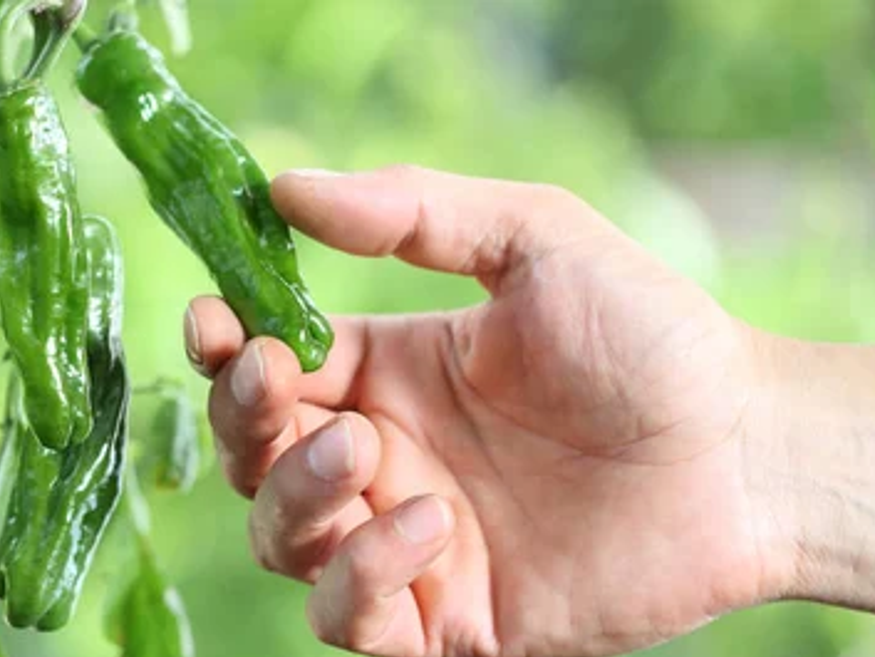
The longest side of the green chili pepper at (73, 474) is approximately 9 cm.
